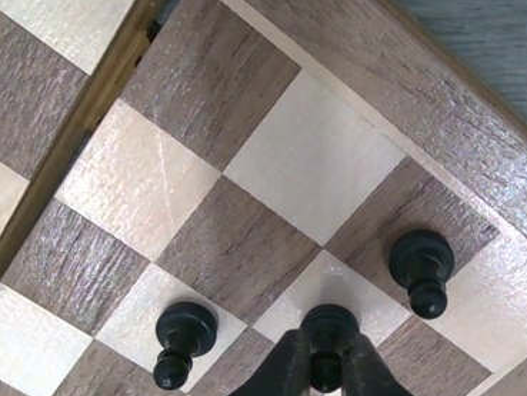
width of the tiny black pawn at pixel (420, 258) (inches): 0.6
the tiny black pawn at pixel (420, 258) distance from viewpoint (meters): 0.143
